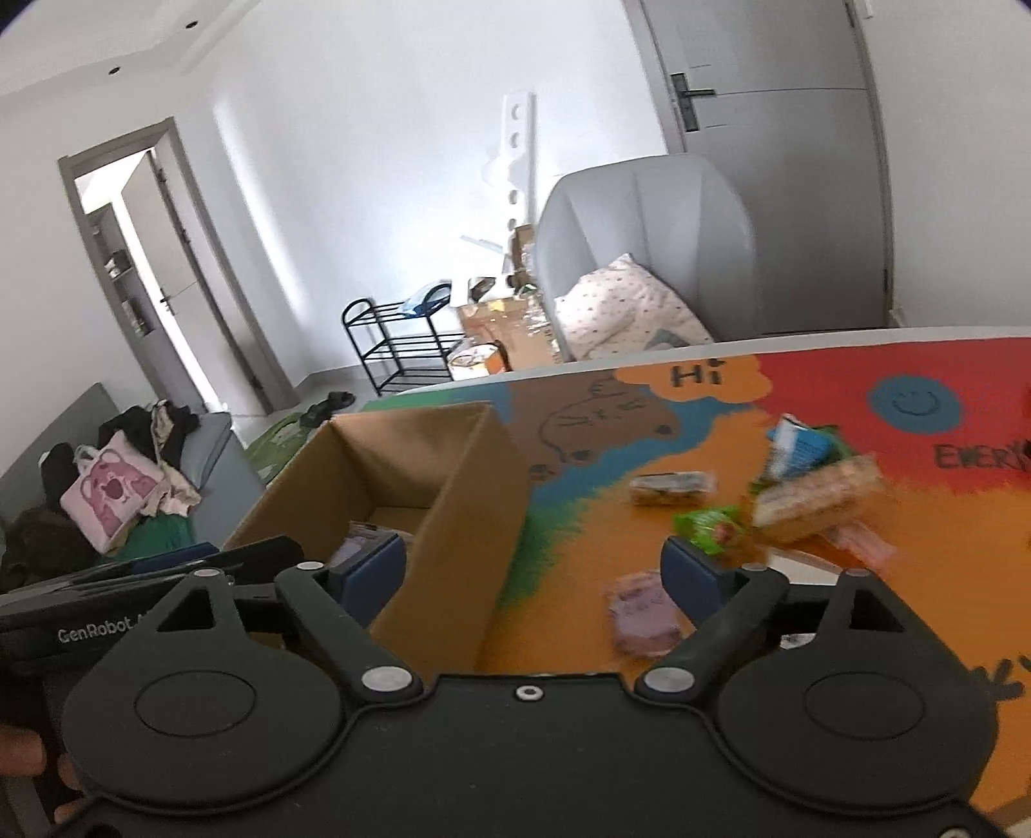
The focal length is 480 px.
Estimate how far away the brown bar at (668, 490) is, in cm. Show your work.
Actual size ≈ 6.0 cm
Edge pixels: (629, 490), (714, 490)
Size in pixels = 714 - 629 = 85 px
Depth = focal length × actual size / size in pixels = 480 × 6.0 / 85 = 33.9 cm
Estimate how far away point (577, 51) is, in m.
1.398
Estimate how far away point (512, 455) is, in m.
0.322
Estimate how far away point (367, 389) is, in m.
2.570
